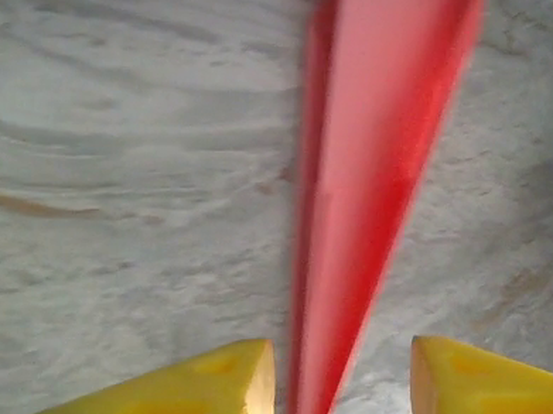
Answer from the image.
Compute the depth of point <324, 361> in camera coordinates.
Its depth is about 16.4 centimetres.
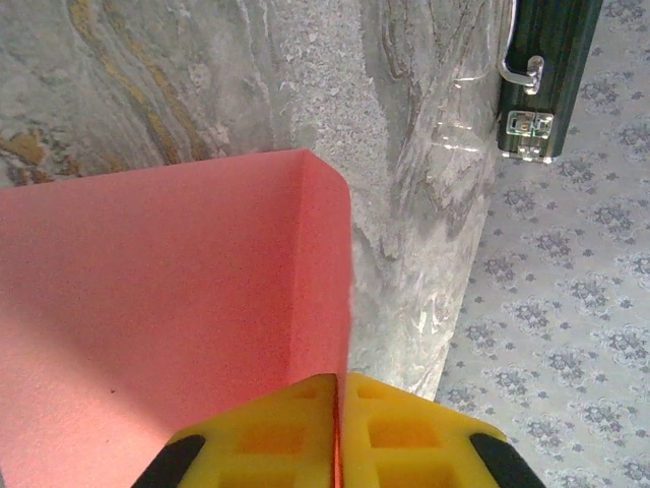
Compute the depth of point <26, 298> in camera coordinates.
Its depth is about 7.2 centimetres.
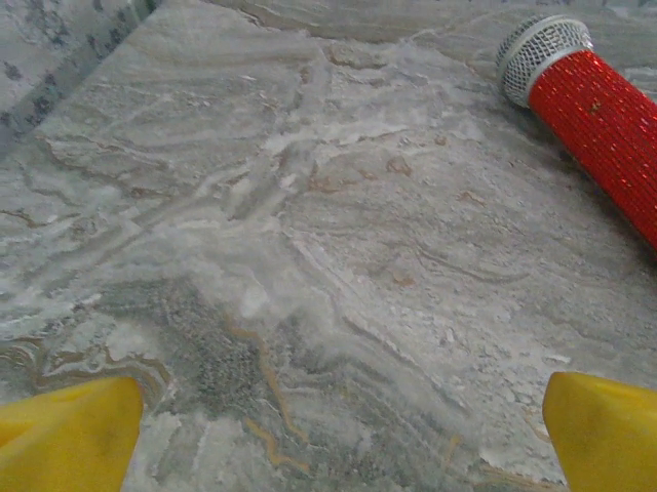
Compute the depth of point <582, 409> in camera coordinates.
Its depth is about 7.9 centimetres.
